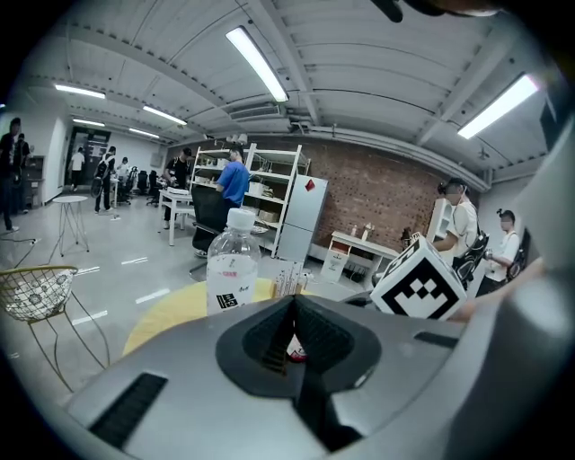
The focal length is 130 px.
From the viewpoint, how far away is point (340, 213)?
8.215 ft

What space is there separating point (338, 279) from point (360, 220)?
1.17 m

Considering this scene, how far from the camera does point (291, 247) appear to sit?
2.27 m

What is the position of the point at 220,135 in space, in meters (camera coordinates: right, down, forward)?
(-2.065, -2.841, 3.402)

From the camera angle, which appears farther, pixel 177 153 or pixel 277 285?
pixel 177 153

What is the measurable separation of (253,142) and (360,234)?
10.662 feet

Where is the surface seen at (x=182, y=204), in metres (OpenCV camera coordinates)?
(-1.853, -0.422, 2.016)

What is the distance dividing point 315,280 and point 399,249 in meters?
1.74

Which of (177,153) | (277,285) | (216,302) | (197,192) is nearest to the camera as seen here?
(216,302)

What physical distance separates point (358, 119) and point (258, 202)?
2.62 metres

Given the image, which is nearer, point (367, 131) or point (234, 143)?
point (367, 131)

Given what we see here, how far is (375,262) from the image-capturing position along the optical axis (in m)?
2.02

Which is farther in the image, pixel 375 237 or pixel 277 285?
pixel 375 237

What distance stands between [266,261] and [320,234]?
119.1 centimetres

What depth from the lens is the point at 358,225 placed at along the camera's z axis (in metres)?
2.40

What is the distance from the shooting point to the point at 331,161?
8.060 feet

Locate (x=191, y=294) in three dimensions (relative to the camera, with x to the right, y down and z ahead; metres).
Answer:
(-0.300, 0.205, 0.345)

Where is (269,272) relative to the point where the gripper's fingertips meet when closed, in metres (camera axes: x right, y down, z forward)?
(-0.292, 0.595, 1.809)

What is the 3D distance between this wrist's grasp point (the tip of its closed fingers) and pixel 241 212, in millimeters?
93

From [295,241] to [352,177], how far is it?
162.3 centimetres

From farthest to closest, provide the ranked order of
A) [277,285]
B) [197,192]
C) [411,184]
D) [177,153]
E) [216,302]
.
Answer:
[177,153] > [411,184] > [197,192] > [277,285] > [216,302]

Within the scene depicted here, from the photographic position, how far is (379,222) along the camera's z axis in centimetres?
225.3

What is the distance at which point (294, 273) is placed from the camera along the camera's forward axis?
437 mm

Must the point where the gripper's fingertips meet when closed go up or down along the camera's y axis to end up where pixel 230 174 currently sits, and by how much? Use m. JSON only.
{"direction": "up", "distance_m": 0.757}

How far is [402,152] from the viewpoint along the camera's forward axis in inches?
70.11

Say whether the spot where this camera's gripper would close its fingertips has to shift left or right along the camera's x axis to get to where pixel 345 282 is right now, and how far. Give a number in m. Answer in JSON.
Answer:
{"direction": "right", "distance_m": 0.966}

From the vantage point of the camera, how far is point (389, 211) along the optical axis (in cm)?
216.4
